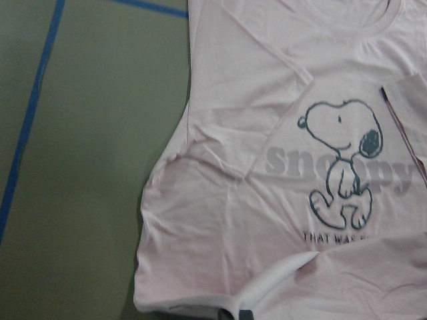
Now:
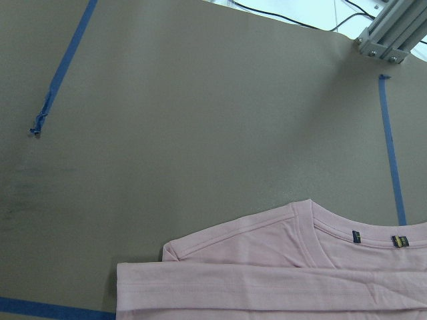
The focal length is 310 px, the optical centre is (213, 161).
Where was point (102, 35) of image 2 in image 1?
out of view
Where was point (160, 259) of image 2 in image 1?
out of view
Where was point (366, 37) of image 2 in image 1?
out of view
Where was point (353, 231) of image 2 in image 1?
out of view
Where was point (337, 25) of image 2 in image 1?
out of view
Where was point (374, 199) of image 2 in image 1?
out of view
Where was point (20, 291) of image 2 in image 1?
out of view
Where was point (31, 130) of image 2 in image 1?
out of view
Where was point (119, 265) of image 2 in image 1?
out of view
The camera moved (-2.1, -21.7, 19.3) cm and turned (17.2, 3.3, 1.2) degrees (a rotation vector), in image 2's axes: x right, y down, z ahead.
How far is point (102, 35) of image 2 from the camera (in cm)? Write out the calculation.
In image 1: out of view, so can't triangulate
Depth by eye ≈ 37.0 cm
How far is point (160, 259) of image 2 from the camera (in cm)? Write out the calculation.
In image 1: out of view, so can't triangulate
Depth by eye ≈ 27.8 cm
